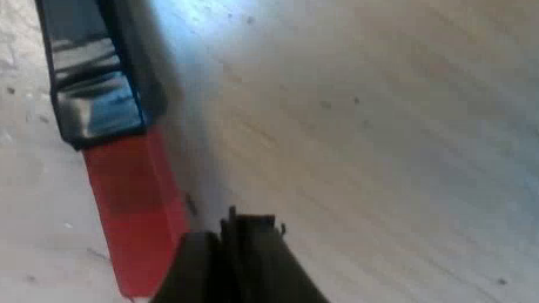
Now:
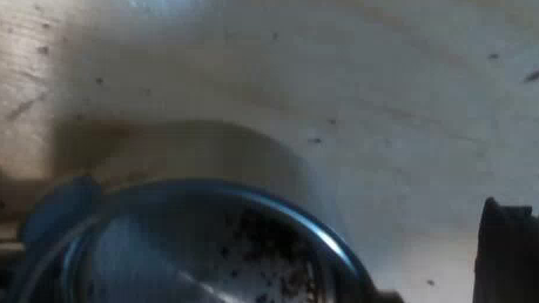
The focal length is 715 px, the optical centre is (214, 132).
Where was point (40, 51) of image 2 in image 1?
out of view
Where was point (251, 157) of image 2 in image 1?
out of view
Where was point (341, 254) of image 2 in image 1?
out of view
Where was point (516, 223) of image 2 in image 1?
on the gripper
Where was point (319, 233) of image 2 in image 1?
out of view
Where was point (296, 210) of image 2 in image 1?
out of view
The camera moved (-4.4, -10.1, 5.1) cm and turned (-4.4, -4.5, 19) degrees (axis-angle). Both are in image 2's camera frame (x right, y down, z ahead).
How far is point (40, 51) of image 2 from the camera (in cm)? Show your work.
In image 1: out of view, so can't triangulate
Depth by eye ≈ 13.5 cm
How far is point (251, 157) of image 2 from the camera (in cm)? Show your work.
In image 1: out of view, so can't triangulate
Depth by eye ≈ 12.2 cm
